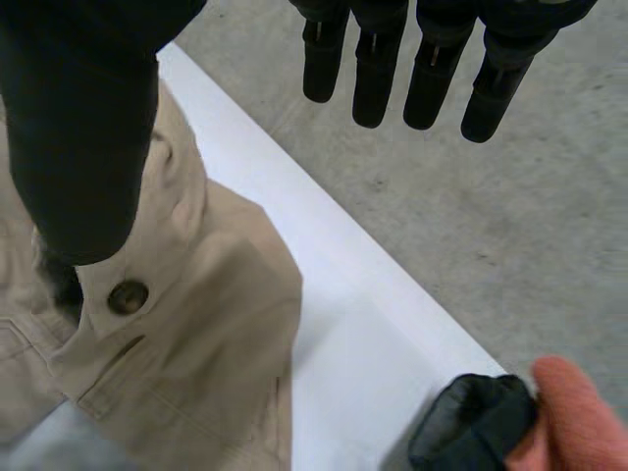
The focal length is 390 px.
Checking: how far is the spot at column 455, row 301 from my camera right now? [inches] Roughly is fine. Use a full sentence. Seen from the camera, the spot at column 455, row 301 lies at a depth of 25 inches.
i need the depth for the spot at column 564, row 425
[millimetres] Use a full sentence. From where the picture was taken, the spot at column 564, row 425 is about 255 millimetres away.
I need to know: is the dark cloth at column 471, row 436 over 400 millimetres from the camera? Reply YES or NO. NO
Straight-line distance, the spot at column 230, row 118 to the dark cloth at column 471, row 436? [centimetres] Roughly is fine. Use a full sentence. The dark cloth at column 471, row 436 lies at a distance from the spot at column 230, row 118 of about 57 centimetres.
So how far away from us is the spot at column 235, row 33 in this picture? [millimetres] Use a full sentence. The spot at column 235, row 33 has a depth from the camera of 701 millimetres.
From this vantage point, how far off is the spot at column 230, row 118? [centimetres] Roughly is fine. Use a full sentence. The spot at column 230, row 118 has a depth from the camera of 65 centimetres.
